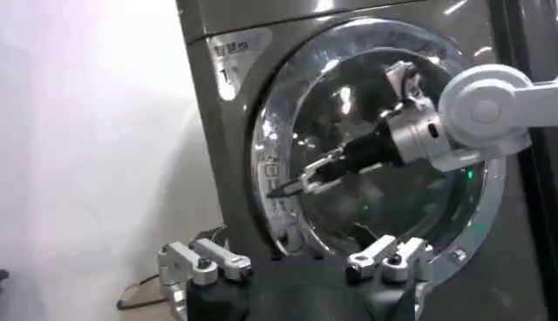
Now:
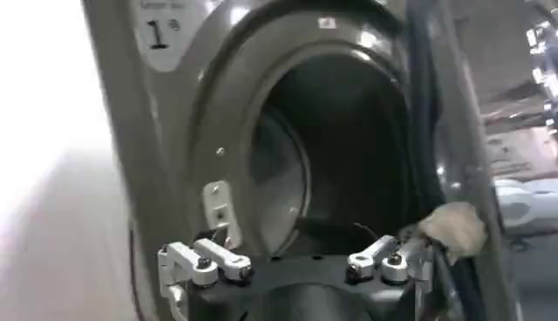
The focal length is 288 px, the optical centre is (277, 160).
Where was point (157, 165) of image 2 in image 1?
[225, 155]
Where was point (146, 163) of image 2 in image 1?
[220, 154]
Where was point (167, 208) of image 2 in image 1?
[230, 181]
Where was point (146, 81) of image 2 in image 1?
[219, 106]
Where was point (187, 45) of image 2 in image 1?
[242, 82]
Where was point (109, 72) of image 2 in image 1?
[201, 101]
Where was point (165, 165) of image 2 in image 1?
[229, 155]
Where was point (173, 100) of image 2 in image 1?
[234, 117]
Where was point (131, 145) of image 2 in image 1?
[212, 143]
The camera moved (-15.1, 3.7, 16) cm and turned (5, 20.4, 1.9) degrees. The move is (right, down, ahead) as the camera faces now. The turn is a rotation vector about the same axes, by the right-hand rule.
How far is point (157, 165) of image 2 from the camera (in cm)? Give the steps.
Same point in image 1: (225, 155)
Lens distortion: small
Corrected for the turn = (225, 155) rotated by (-5, -20.4, -1.9) degrees = (106, 185)
Parallax in x = 106 - 157 = -51 px
Pixels from centre = 106 - 277 = -171 px
Depth = (focal length * move right - pixels from centre * move ahead) / parallax = (288 * (-15.1) - (-171) * 16) / (-51) = (-4348.8 - (-2736)) / (-51) = -1612.8 / (-51) = 31.6 cm
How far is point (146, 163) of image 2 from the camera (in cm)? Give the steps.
Same point in image 1: (220, 154)
Lens distortion: small
Corrected for the turn = (220, 154) rotated by (-5, -20.4, -1.9) degrees = (100, 185)
Parallax in x = 100 - 146 = -46 px
Pixels from centre = 100 - 277 = -177 px
Depth = (focal length * move right - pixels from centre * move ahead) / parallax = (288 * (-15.1) - (-177) * 16) / (-46) = (-4348.8 - (-2832)) / (-46) = -1516.8 / (-46) = 33.0 cm
